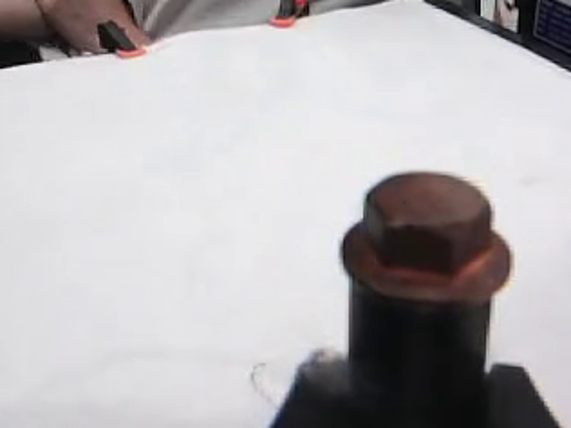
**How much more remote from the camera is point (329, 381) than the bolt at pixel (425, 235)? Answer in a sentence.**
Point (329, 381) sits deeper in the scene than the bolt at pixel (425, 235), by 21 mm.

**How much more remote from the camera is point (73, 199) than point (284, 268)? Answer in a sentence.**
Point (73, 199) sits deeper in the scene than point (284, 268), by 67 mm.

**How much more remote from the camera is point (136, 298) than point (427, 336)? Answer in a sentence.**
Point (136, 298) sits deeper in the scene than point (427, 336), by 313 mm.

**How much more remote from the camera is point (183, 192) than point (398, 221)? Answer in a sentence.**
Point (183, 192) sits deeper in the scene than point (398, 221), by 398 mm.

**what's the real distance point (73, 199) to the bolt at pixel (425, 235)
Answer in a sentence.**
The actual distance between point (73, 199) and the bolt at pixel (425, 235) is close to 417 mm.

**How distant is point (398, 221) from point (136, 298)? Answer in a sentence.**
The distance from point (136, 298) to point (398, 221) is 328 mm.

